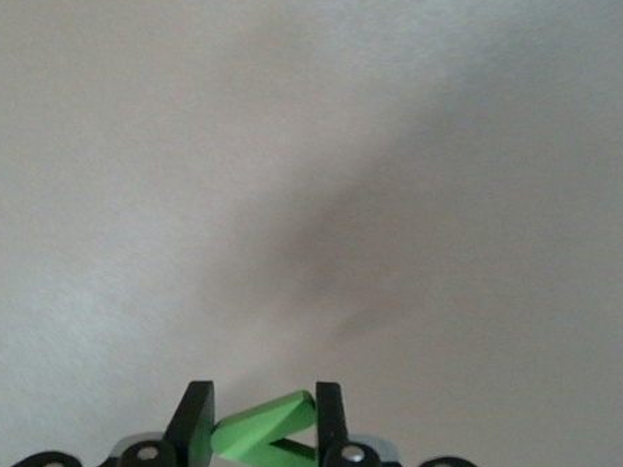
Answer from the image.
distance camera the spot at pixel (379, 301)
Approximately 22.6 cm
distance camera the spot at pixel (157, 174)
Approximately 21.3 cm
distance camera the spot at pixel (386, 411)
Approximately 23.1 cm
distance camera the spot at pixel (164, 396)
Approximately 22.4 cm
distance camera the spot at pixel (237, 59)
Approximately 21.1 cm
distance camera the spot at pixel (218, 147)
Approximately 21.4 cm
